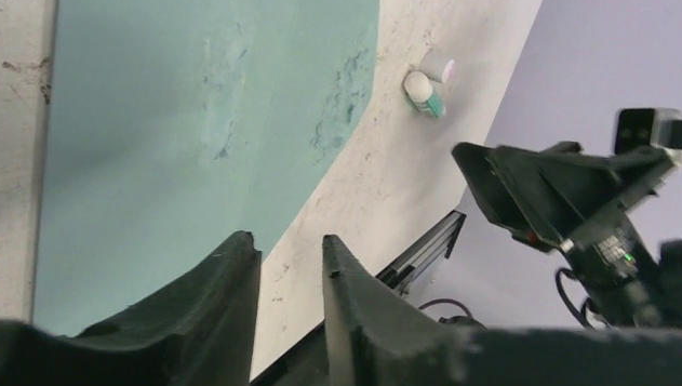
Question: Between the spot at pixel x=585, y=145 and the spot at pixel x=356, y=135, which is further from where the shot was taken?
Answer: spot at pixel x=585, y=145

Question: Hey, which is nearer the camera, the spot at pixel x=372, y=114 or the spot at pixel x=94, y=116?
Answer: spot at pixel x=94, y=116

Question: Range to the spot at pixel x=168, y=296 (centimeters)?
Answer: 9

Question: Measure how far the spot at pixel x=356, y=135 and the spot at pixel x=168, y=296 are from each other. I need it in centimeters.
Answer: 25

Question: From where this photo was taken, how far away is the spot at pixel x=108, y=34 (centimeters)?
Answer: 14

